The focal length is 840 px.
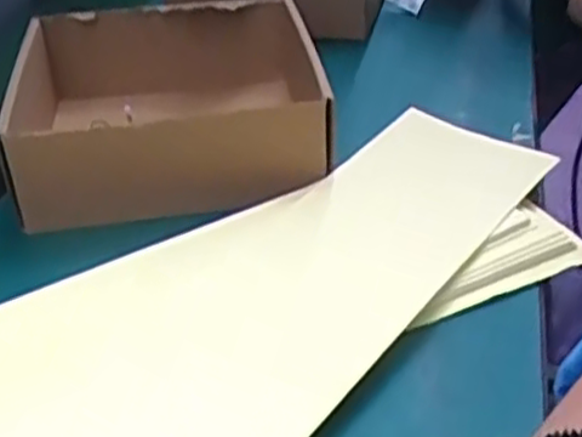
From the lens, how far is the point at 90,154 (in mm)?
499

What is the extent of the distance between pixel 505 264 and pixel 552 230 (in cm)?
4.4

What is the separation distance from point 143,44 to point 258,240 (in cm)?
25.1

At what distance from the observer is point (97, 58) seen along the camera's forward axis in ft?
2.230

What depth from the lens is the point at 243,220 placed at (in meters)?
0.494

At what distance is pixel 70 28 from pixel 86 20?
0.048 ft

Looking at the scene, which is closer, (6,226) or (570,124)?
(6,226)

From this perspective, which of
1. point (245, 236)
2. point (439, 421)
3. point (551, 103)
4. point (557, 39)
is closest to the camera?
point (439, 421)

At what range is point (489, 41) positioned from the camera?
813mm

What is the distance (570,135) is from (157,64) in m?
0.473

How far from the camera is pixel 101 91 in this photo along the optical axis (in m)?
0.704

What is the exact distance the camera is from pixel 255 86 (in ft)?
2.339

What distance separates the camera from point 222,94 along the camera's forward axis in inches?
28.23

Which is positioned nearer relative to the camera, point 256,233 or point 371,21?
point 256,233

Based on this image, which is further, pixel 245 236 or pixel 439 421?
pixel 245 236

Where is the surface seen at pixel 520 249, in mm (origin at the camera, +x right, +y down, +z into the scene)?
(126, 17, 461)

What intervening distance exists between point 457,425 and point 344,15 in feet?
1.580

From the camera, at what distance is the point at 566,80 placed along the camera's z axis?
858 mm

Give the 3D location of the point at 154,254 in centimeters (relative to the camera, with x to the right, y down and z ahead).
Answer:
(-7.8, 2.0, 47.5)

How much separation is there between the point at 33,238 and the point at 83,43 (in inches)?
8.32

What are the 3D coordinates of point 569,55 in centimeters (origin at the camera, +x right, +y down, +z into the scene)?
(26.8, -15.7, 80.7)

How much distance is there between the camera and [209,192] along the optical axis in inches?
20.75

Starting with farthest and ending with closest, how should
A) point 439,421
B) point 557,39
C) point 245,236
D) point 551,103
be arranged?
point 551,103, point 557,39, point 245,236, point 439,421
